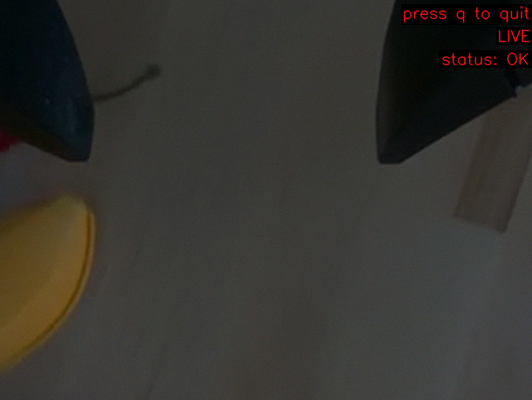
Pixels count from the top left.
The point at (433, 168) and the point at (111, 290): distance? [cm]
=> 11.2 centimeters
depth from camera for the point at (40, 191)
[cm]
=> 17.5 centimeters
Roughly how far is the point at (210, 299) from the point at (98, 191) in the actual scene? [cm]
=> 4.7 centimeters
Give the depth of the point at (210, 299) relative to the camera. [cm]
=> 18.8 centimeters
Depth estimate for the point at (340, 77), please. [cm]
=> 19.3 centimeters
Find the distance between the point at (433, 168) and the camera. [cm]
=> 20.3 centimeters
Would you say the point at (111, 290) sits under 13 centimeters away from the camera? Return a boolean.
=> false
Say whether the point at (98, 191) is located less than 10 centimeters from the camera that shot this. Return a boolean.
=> false
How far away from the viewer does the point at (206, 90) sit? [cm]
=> 18.4 centimeters
